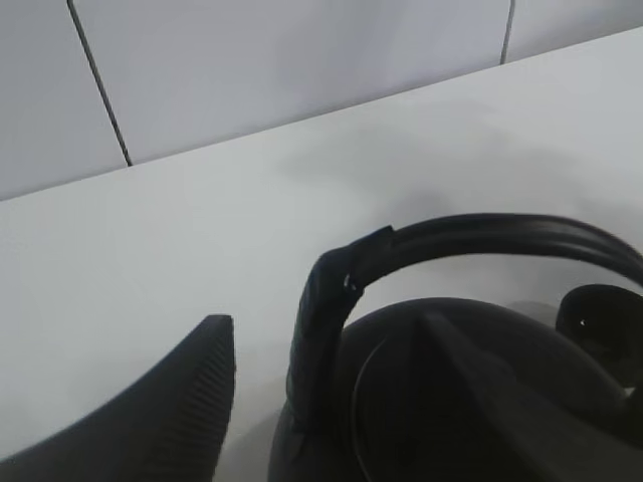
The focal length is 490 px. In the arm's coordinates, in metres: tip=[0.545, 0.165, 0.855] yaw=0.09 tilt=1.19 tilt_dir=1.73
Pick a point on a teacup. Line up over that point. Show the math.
Teacup: pixel (608, 316)
Going straight down, the gripper lands at: (340, 442)
Gap right in the image ≈ 0.135 m
Gap up in the image ≈ 0.088 m
Image right, in the arm's axes = (cos(yaw), sin(yaw)) = (cos(0.09), sin(0.09)) = (0.996, 0.090)
Image up, in the arm's axes = (-sin(yaw), cos(yaw)) = (-0.090, 0.996)
Move = gap right × image right + gap up × image up = 0.135 × (0.996, 0.090) + 0.088 × (-0.090, 0.996) = (0.127, 0.100) m
Target = tip + move = (0.545, 0.165) + (0.127, 0.100) = (0.672, 0.265) m
Length of the move = √(0.127² + 0.100²) = 0.162 m
Lined up already (within 0.02 m)? 0.162 ≥ 0.02, so no
